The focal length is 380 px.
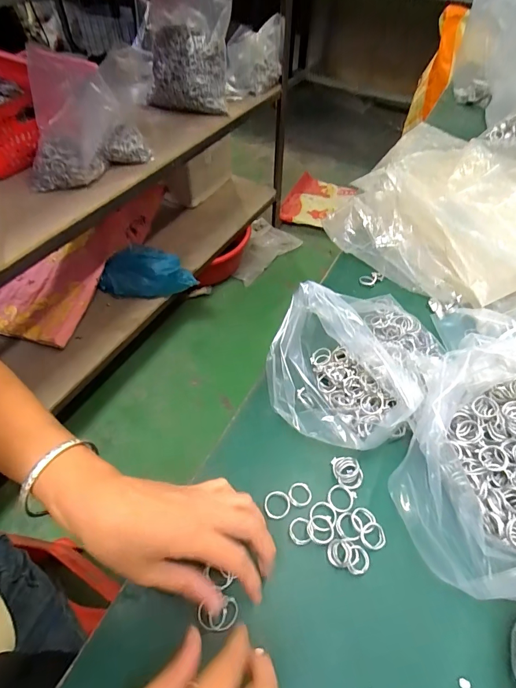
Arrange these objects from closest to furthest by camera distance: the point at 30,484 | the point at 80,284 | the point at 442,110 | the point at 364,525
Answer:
1. the point at 30,484
2. the point at 364,525
3. the point at 442,110
4. the point at 80,284

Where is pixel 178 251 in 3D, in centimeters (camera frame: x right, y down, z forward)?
(-27.6, -32.2, 132.8)

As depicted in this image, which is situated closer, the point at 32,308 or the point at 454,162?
the point at 454,162

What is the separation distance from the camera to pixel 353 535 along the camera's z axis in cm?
31.2

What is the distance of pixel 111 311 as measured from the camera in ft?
3.622

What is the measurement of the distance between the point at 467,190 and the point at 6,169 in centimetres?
92.8

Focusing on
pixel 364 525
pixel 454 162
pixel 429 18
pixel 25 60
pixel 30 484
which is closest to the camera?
pixel 30 484

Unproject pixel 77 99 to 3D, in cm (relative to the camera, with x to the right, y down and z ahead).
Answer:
(-34.5, -46.7, 73.0)

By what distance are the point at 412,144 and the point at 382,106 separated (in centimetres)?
148.9

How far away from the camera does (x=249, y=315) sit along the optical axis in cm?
140.2

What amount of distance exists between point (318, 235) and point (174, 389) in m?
0.863

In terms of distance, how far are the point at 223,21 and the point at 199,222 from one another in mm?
566

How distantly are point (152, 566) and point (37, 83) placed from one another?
1.043m

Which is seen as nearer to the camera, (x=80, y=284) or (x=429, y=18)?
(x=80, y=284)

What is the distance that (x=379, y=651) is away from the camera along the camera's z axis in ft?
0.906

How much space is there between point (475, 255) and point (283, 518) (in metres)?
0.381

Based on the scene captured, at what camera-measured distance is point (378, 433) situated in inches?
13.21

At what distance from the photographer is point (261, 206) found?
143.4 cm

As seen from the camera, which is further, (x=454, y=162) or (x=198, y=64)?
(x=198, y=64)

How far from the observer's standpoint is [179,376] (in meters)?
1.236

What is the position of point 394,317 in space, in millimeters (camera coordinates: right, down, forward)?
(158, -30, 442)

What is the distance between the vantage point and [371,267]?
0.502 meters

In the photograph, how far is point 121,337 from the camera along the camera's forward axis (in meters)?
1.070
